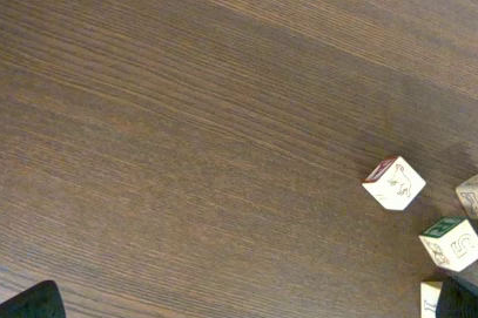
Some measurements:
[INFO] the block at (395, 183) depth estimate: 11.5 inches
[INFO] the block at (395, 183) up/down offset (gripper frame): down by 2.7 inches
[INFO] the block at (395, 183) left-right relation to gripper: right
